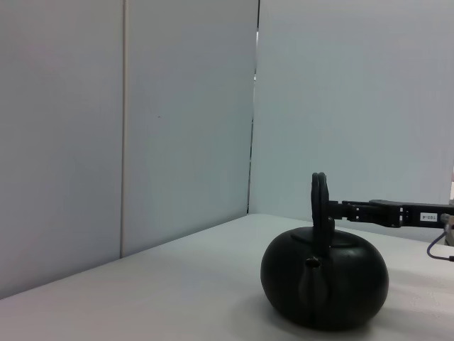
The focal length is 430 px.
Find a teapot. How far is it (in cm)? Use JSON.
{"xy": [323, 275], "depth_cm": 40.1}
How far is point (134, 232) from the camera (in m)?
0.671
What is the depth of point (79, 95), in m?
0.555
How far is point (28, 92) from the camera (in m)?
0.494
